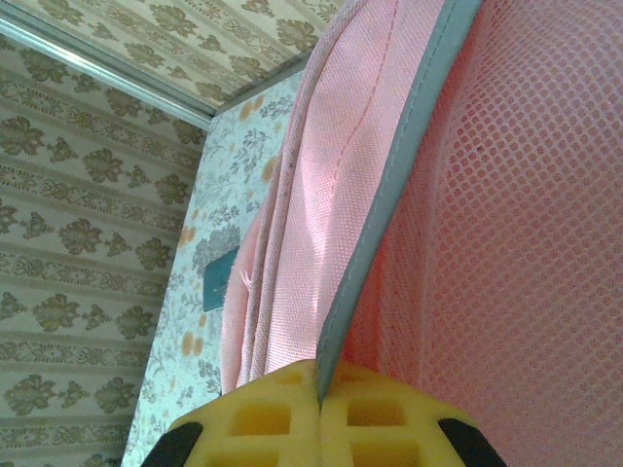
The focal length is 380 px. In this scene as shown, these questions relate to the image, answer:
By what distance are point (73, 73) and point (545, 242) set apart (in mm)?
832

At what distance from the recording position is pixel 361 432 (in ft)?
0.20

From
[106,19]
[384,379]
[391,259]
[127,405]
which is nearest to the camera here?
[384,379]

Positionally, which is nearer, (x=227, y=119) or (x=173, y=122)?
(x=227, y=119)

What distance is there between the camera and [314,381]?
0.252ft

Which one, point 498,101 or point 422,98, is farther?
point 498,101

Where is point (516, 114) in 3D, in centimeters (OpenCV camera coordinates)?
(5.5, -3.2, 10.3)

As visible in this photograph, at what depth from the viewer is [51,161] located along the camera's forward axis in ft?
2.20

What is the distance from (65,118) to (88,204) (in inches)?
6.31

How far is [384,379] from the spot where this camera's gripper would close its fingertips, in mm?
21

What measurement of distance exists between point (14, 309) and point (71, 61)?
1.472 ft

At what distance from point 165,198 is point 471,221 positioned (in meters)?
0.78

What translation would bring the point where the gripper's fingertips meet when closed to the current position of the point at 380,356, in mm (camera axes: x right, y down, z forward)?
(15, -5, 2)

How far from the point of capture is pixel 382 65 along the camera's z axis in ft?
0.35

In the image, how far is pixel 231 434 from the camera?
0.200ft

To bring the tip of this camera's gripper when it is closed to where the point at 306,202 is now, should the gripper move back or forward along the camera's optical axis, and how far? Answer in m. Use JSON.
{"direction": "forward", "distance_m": 0.022}

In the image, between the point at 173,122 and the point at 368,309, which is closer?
the point at 368,309

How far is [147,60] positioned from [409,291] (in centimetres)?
76.5

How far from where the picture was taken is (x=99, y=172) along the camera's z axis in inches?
28.36

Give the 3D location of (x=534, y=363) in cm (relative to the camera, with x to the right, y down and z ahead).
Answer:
(6.2, 3.7, 10.6)

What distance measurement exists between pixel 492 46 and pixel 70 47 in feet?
2.59

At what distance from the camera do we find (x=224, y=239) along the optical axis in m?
0.60

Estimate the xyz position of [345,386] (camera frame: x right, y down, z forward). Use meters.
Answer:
(0.006, 0.031, 0.075)

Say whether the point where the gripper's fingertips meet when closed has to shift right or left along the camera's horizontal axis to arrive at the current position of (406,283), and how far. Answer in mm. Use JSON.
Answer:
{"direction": "right", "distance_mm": 24}

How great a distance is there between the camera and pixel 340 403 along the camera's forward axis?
0.07 m

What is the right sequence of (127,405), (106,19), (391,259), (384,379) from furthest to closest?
(127,405)
(106,19)
(391,259)
(384,379)

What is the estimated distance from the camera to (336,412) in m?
0.07
